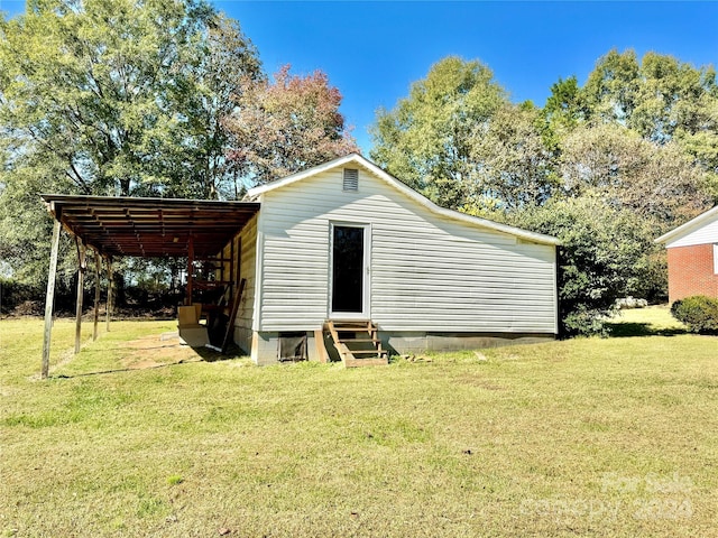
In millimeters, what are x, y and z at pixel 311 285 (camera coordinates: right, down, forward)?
(-901, 308, 8570)

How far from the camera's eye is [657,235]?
22.7m

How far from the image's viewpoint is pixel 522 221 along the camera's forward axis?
40.7 feet

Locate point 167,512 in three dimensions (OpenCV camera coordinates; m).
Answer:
(-1.17, 1.49, 2.77)

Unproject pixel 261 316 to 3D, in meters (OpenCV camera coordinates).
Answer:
(-1.74, 0.85, 8.12)

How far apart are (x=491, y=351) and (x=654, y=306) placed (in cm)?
1937

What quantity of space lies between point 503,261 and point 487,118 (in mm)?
19739

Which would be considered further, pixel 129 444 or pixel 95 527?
pixel 129 444

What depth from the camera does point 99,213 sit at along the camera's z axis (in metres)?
8.00

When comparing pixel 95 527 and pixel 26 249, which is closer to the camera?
pixel 95 527

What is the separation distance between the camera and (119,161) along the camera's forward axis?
18969 mm

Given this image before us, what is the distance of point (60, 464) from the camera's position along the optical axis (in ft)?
11.5

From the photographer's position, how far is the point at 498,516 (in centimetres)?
277

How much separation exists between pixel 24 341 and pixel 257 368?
7.38 m

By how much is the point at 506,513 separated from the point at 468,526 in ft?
1.02

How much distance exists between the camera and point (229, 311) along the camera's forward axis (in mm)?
11234

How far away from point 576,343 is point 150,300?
19.1 metres

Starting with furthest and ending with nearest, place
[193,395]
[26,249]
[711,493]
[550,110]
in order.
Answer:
[550,110] → [26,249] → [193,395] → [711,493]

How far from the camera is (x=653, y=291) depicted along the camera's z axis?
79.6ft

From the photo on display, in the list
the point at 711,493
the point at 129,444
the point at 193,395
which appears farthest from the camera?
the point at 193,395

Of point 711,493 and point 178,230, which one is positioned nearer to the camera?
point 711,493

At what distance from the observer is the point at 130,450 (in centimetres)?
385

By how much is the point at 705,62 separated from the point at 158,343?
36.5 metres
